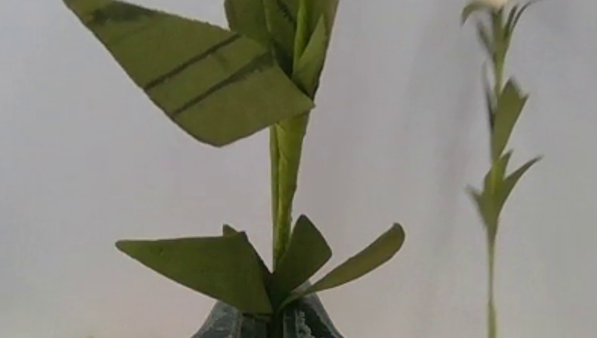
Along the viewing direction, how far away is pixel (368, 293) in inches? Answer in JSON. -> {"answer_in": 21.3}
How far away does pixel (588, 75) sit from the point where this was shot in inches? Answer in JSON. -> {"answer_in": 15.2}
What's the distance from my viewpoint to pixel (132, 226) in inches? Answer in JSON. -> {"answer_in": 21.1}
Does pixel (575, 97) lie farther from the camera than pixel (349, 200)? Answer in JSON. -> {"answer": false}
